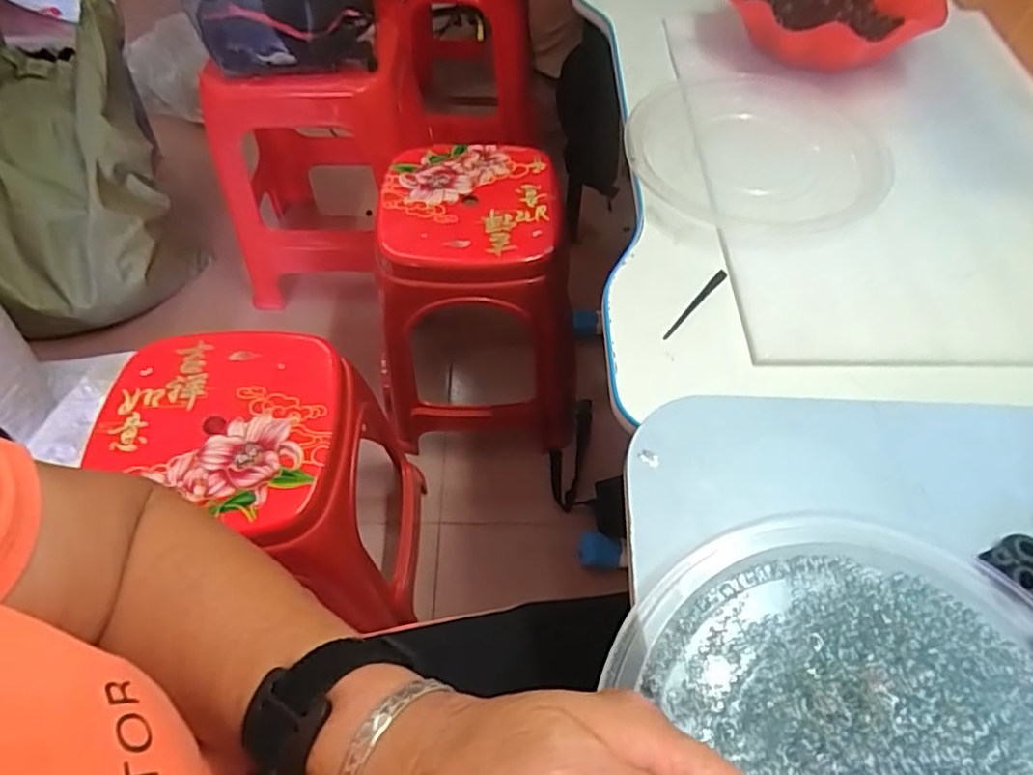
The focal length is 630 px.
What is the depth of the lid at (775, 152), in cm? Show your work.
Opposite edges: (625, 139), (893, 164)
Physical size parallel to the image plane ≈ 24.8 cm
Apparent size = sqrt((893 - 625)^2 + (164 - 139)^2) = 269 px
Depth = focal length * physical size / apparent size = 630 * 24.8 / 269 = 58.1 cm
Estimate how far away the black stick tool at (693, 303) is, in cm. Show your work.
Opposite edges: (725, 271), (662, 337)
Physical size parallel to the image plane ≈ 7.3 cm
Apparent size = sqrt((725 - 662)^2 + (337 - 271)^2) = 91 px
Depth = focal length * physical size / apparent size = 630 * 7.3 / 91 = 50.5 cm
